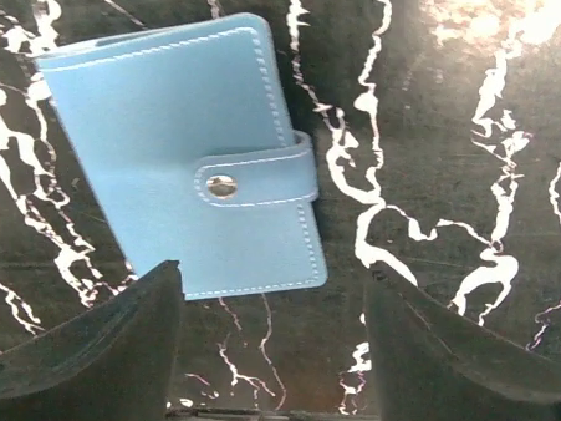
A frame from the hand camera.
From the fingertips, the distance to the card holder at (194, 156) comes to 5.3 cm.
